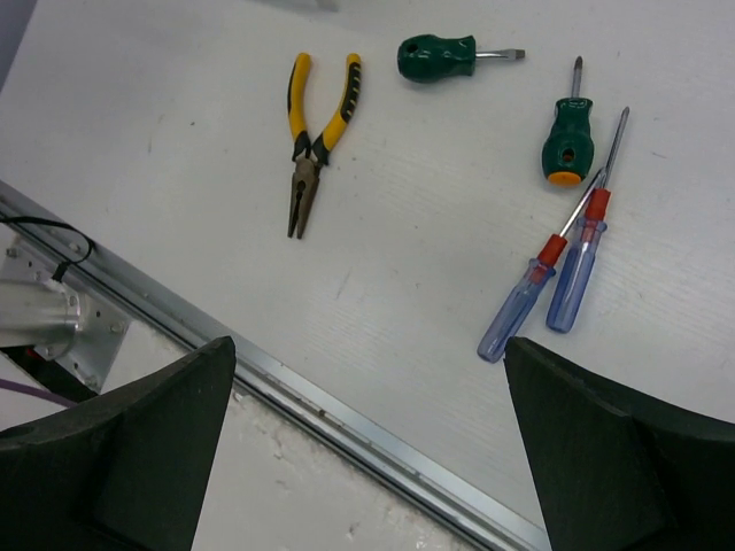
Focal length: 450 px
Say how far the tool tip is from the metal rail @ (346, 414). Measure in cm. 23.9 cm.
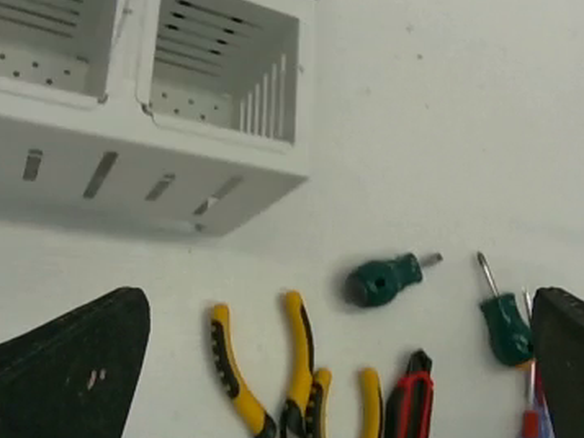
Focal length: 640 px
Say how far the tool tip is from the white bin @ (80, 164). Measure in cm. 20.0 cm.
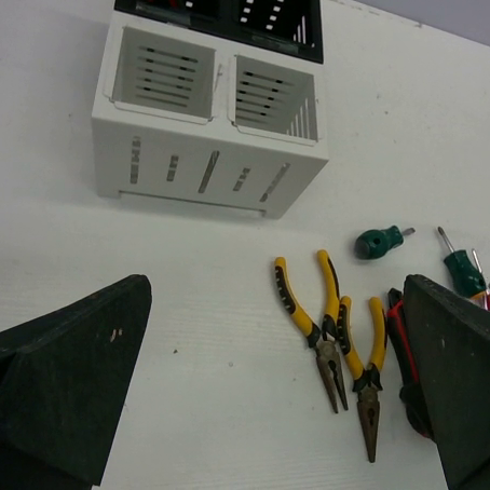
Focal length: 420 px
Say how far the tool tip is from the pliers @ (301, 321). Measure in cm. 27.8 cm.
